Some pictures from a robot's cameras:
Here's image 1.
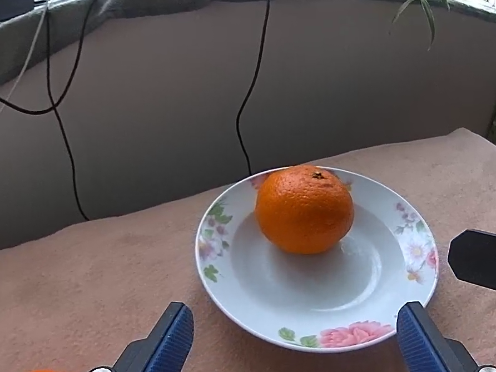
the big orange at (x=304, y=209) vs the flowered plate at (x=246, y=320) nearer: the flowered plate
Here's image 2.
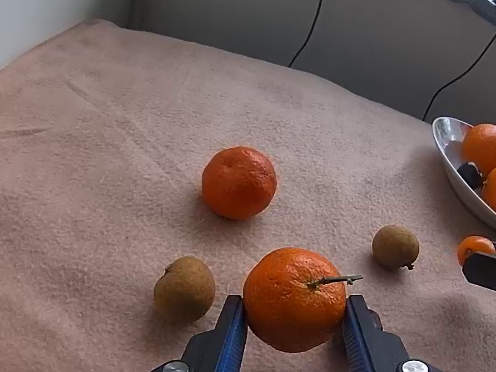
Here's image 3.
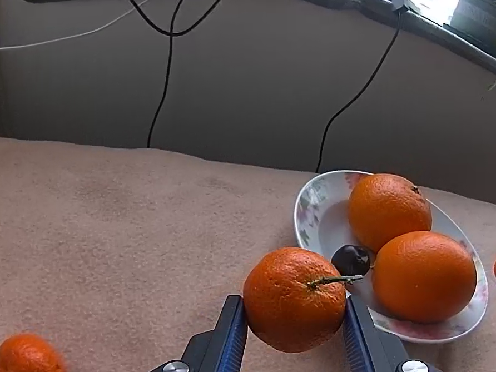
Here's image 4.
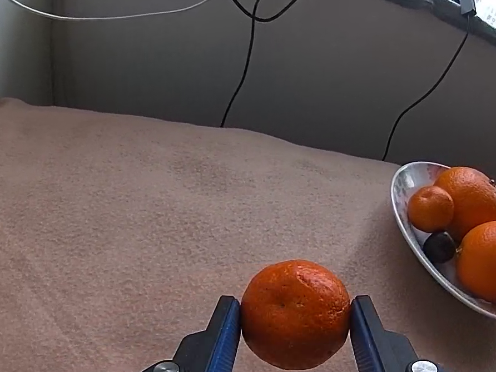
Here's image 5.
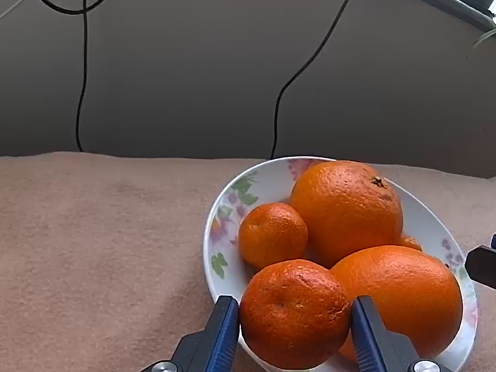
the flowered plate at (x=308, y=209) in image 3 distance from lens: 26.7 centimetres
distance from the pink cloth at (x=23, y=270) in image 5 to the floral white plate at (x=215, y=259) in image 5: 11.9 centimetres
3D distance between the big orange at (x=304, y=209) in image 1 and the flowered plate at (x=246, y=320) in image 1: 8.7 centimetres
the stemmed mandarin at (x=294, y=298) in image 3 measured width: 3.5 centimetres
